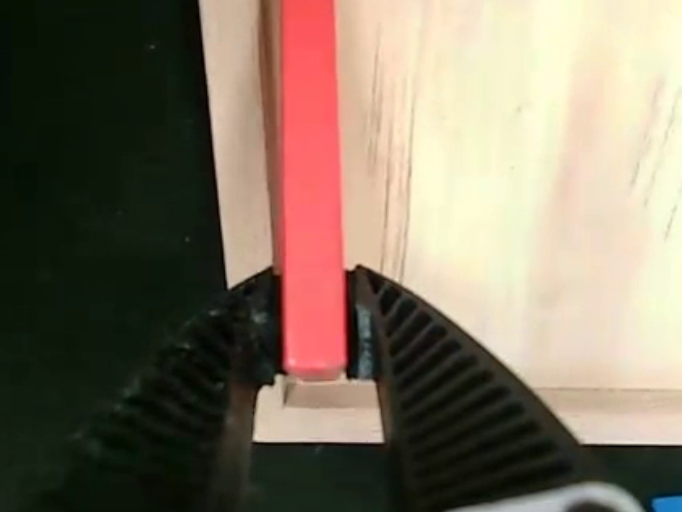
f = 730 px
Q: Which is closest to the camera between the point at column 499, row 425 and the point at column 386, row 99?
a) the point at column 499, row 425 b) the point at column 386, row 99
A: a) the point at column 499, row 425
Q: What is the direct line distance between the point at column 502, row 282 and the point at column 386, row 99?
a) 96 millimeters b) 50 millimeters
A: b) 50 millimeters
Q: How far off is the point at column 114, row 307 from whoever took this picture?
a) 163 millimeters b) 75 millimeters c) 35 millimeters
A: a) 163 millimeters
Q: Give the depth of the point at column 302, row 170 relative to the camera.
a) 117 millimeters b) 79 millimeters
A: a) 117 millimeters
Q: I'd like the distance from the camera to the point at column 502, row 282.
a) 331 millimeters b) 160 millimeters
A: b) 160 millimeters
